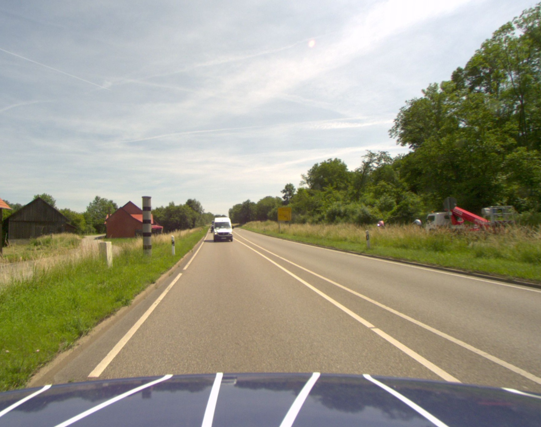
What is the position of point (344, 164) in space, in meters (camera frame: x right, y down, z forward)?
(17.58, -11.99, 77.49)

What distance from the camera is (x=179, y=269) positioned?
10.9m

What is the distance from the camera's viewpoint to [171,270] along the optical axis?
995cm

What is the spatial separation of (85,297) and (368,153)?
67.9 metres

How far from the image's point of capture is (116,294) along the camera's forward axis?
19.3 ft

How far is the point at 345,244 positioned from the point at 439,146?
72.7 feet

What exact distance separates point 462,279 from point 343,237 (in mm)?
13091

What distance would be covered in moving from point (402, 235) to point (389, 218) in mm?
22229

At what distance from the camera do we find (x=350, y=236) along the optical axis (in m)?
21.7

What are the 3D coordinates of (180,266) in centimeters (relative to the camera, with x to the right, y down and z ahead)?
(-386, 225, 1152)

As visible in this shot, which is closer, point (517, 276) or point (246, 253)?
point (517, 276)

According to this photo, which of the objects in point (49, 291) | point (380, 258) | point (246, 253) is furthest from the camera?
point (246, 253)

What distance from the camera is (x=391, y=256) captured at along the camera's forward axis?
1295 centimetres

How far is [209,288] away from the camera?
761 centimetres

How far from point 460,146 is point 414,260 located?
27.3 meters

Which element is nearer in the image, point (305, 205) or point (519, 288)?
point (519, 288)

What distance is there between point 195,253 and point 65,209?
69358 mm

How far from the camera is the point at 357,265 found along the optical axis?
11832 mm

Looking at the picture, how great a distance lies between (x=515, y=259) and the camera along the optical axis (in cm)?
1026

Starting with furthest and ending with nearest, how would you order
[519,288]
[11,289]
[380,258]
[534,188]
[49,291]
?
[534,188]
[380,258]
[519,288]
[49,291]
[11,289]

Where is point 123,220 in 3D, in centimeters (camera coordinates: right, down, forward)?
(-3127, 131, 5608)

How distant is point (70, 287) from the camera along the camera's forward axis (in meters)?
5.81

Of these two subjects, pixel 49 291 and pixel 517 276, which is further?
pixel 517 276
